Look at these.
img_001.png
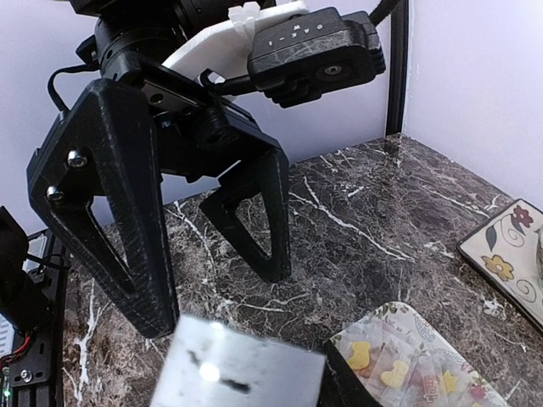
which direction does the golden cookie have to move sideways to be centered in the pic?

left

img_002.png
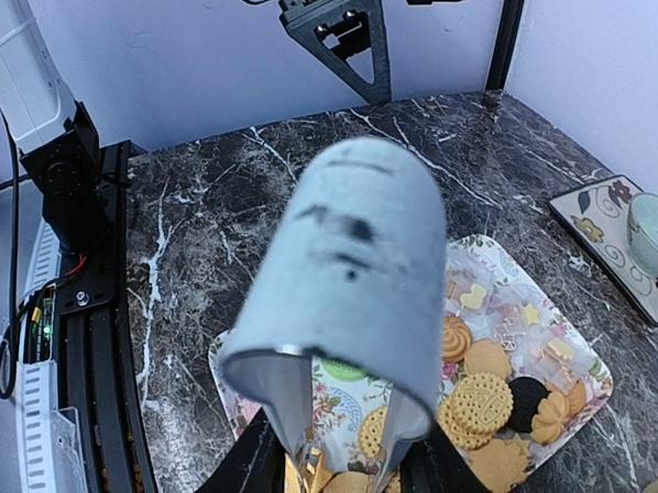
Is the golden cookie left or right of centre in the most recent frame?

right

